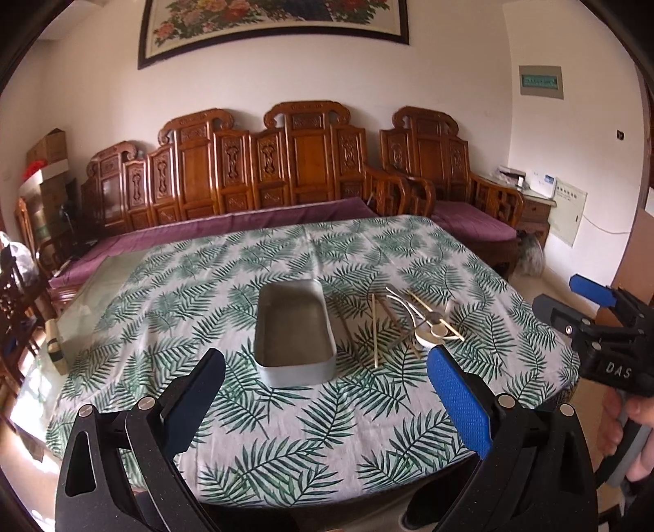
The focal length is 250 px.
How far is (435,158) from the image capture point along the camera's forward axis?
145.7 cm

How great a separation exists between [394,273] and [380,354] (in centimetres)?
26.0

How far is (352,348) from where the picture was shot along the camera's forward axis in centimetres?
42.0

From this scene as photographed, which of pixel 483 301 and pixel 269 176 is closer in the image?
pixel 483 301

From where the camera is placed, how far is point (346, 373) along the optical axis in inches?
14.84

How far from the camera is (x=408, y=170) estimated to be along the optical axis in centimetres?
146.8

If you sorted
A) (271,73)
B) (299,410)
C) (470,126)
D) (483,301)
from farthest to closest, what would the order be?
(470,126), (271,73), (483,301), (299,410)

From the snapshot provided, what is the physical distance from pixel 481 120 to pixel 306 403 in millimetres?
2149

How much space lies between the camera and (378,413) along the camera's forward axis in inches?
12.32

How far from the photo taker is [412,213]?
115.5cm

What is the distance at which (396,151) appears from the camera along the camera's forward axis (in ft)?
4.673

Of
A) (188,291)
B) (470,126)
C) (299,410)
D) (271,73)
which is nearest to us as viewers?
(299,410)

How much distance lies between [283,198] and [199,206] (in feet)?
1.730

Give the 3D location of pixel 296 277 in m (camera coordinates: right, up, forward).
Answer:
(-0.074, 0.003, 0.606)

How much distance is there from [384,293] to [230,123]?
1.360 meters

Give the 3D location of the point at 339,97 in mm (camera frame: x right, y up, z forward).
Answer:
(76, 1116, 1256)

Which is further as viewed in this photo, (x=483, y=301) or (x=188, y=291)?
(x=188, y=291)

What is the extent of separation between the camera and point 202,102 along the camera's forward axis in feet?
3.692

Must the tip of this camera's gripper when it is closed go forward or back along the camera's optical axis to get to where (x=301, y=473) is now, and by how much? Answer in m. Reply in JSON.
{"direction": "forward", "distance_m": 0.110}

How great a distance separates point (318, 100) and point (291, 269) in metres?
1.197

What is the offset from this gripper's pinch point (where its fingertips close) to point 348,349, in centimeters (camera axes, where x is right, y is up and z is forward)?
(3.8, -8.6, 28.8)

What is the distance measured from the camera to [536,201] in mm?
1175

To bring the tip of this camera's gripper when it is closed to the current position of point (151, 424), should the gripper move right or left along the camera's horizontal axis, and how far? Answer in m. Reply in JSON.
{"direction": "left", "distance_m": 0.057}

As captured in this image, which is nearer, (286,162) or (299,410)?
(299,410)

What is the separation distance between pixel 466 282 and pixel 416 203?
672mm

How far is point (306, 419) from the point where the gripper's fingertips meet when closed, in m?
0.241

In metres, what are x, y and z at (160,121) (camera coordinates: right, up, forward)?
(-1.065, 1.007, 1.111)
